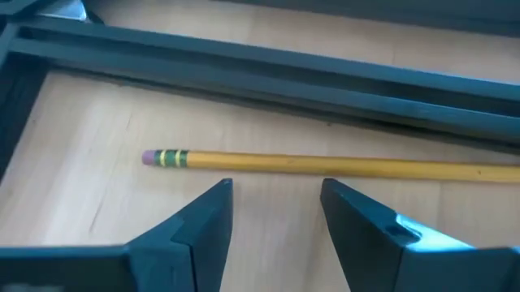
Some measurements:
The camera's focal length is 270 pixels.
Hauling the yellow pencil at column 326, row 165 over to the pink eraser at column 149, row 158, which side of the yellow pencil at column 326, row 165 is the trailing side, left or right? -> Right
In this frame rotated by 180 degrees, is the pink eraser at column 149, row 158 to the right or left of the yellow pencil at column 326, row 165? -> Right
